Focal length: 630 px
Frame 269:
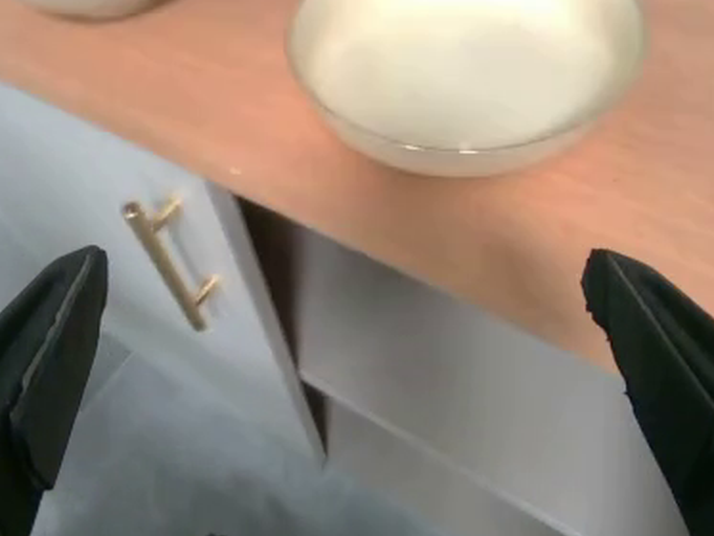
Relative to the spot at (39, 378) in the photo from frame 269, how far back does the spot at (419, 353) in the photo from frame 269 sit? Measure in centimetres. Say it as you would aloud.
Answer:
Fifty-one centimetres.
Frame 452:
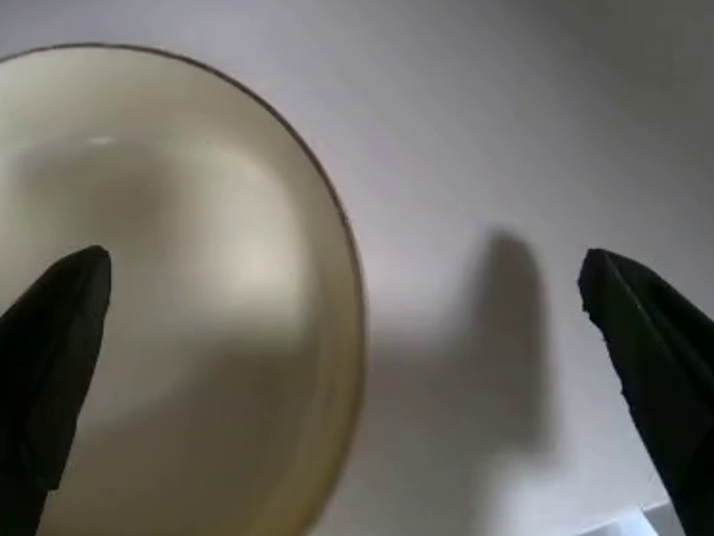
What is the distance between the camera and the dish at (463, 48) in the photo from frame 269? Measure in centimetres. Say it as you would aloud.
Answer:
Twenty-eight centimetres.
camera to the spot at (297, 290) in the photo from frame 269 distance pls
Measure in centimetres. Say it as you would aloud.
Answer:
Sixty-three centimetres.
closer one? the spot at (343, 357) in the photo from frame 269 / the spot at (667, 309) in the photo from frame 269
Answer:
The spot at (667, 309) in the photo from frame 269.
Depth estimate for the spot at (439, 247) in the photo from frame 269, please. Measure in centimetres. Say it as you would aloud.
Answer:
Twenty-two centimetres.
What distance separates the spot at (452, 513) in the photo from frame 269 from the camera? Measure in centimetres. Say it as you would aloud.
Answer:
Seventy-six centimetres.
